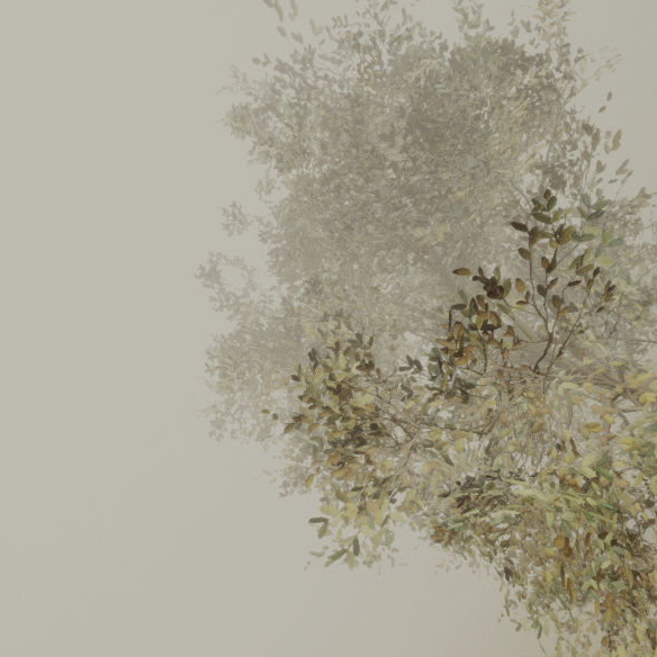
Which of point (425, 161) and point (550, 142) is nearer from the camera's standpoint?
point (425, 161)

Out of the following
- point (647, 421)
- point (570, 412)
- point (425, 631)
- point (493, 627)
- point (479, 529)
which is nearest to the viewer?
point (479, 529)

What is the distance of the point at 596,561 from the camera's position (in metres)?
2.92

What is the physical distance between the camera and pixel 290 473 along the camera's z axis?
7.54 m

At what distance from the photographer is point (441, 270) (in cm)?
757

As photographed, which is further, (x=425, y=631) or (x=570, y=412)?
(x=425, y=631)

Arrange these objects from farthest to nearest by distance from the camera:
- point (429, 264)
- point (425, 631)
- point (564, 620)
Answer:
point (425, 631) > point (564, 620) > point (429, 264)

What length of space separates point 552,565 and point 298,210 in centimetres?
665

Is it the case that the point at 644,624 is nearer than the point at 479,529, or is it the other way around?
the point at 479,529

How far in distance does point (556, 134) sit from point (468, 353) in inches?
202

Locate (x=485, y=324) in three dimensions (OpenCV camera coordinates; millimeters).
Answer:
(1375, -40, 3150)

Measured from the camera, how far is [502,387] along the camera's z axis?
279 cm

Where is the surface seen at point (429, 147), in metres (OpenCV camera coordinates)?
(1.63, -2.93, 5.76)

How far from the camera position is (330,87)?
24.8 feet

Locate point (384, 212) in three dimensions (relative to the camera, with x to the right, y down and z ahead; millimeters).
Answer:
(920, -1934, 5908)

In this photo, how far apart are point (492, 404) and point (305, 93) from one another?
7.15m

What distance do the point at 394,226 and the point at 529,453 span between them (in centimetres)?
470

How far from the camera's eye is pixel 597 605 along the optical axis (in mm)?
2932

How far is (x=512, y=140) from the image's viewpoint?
5.09m

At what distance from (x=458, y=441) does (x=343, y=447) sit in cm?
98

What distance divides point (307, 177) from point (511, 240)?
539 centimetres
